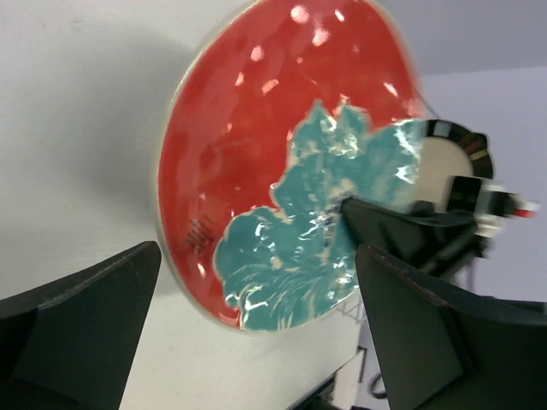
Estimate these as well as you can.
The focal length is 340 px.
Prompt: Work out how far the spot at pixel (298,166) is from the camera's viewpoint. Answer in a sentence.
Response: The distance from the camera to the spot at pixel (298,166) comes out to 8.2 inches.

Prompt: Depth of the spot at pixel (254,74) from the viewer? Use a full sentence.
Response: In camera coordinates, the spot at pixel (254,74) has a depth of 6.4 inches.

Prompt: How far away from the viewer does the spot at pixel (221,392) sit? Use a full sentence.
Response: Measured from the camera, the spot at pixel (221,392) is 15.8 inches away.

Prompt: Can you measure the spot at pixel (364,146) to the spot at pixel (254,74)? Use a full sentence.
Response: The distance from the spot at pixel (364,146) to the spot at pixel (254,74) is 4.5 inches.

Prompt: Let me know the depth of the spot at pixel (321,43). Use a full sentence.
Response: The spot at pixel (321,43) appears at a camera distance of 7.3 inches.

Prompt: Which is further into the scene, the spot at pixel (188,240) or the spot at pixel (364,146)? Use a full sentence.
Response: As for the spot at pixel (188,240) and the spot at pixel (364,146), the farther away is the spot at pixel (364,146).

Prompt: How far do you reckon the spot at pixel (502,392) is from the spot at pixel (298,166)? Use a full sentence.
Response: A straight line from the spot at pixel (502,392) to the spot at pixel (298,166) would be 6.3 inches long.

